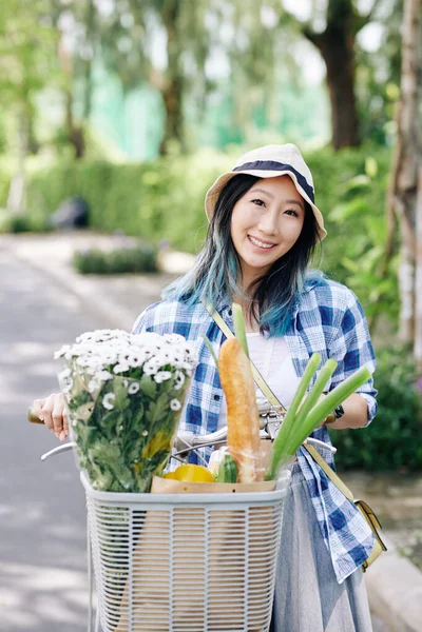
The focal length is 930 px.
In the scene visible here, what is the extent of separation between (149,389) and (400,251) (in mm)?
6001

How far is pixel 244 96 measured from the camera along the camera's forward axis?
17781 millimetres

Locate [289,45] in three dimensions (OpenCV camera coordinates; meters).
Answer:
(1.27, -4.37, 15.02)

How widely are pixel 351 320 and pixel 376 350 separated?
15.8 feet

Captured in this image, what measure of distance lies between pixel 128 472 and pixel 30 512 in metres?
4.03

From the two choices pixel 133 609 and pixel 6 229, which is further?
pixel 6 229

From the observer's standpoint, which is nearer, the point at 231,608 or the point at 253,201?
the point at 231,608

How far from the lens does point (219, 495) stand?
5.17 ft

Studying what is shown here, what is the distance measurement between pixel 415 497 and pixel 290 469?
10.6 feet

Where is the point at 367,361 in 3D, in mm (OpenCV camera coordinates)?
(404, 118, 2398)

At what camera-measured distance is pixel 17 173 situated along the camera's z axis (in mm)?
30453

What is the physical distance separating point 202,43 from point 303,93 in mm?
2102

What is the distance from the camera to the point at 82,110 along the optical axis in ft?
78.4

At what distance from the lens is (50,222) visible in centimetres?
2577

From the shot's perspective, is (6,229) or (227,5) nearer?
(227,5)

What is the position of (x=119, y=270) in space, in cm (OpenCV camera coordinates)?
(-157, -79, 1603)

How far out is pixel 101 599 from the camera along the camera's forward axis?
1.69 meters

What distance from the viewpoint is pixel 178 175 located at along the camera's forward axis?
727 inches

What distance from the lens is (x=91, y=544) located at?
176 cm

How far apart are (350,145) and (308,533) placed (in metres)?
14.0

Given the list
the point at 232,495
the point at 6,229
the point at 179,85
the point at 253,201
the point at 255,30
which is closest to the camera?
the point at 232,495

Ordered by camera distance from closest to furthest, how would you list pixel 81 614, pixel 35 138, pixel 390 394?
pixel 81 614, pixel 390 394, pixel 35 138

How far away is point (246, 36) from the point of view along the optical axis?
15.2 metres
